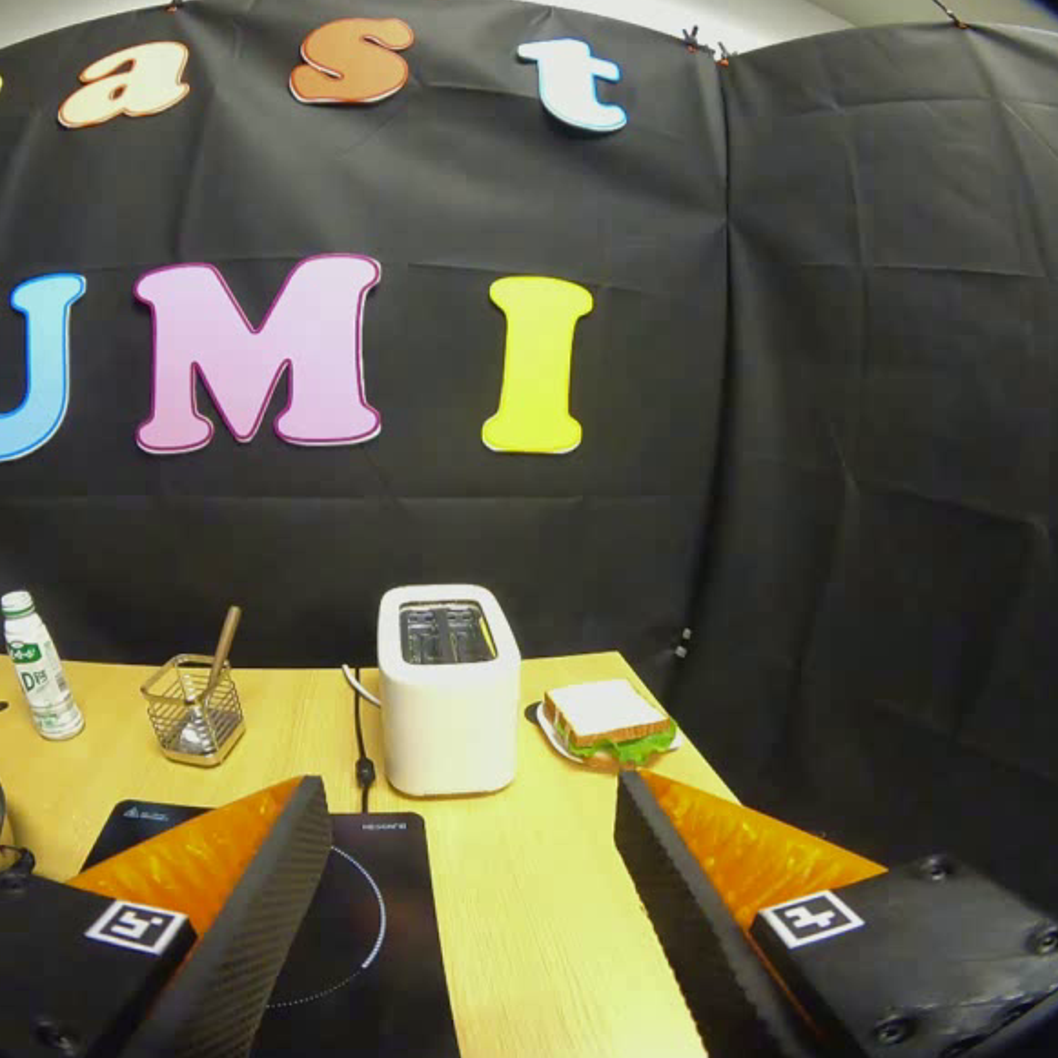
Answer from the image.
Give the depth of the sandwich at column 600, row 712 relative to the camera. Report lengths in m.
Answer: 0.59m.
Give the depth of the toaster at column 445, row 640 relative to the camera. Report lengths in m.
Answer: 0.59m.
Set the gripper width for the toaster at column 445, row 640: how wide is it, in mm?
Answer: 122mm.
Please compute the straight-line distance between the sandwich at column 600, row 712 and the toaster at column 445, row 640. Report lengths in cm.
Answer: 19cm.
